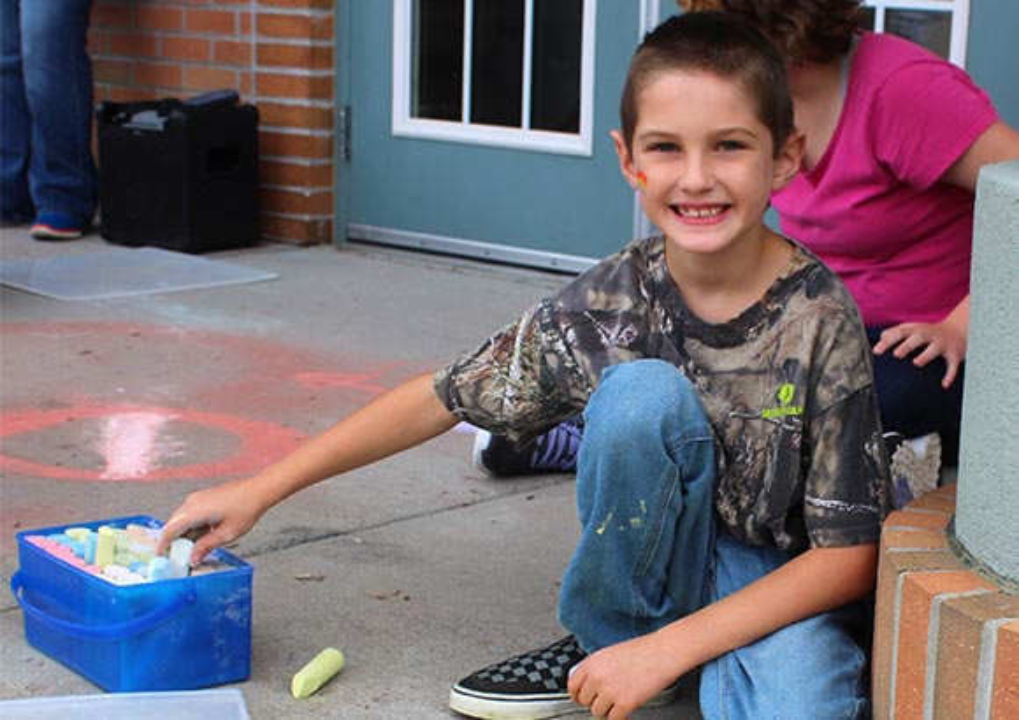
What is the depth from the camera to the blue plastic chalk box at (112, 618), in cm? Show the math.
Opposite edges: (10, 589), (252, 589)
True span across the line of sight ~ 35.0 cm
Span in the image = 252 - 10 = 242 px
Focal length ~ 1810 px
Depth = focal length * true span / span in the image = 1810 * 35.0 / 242 = 261.8 cm
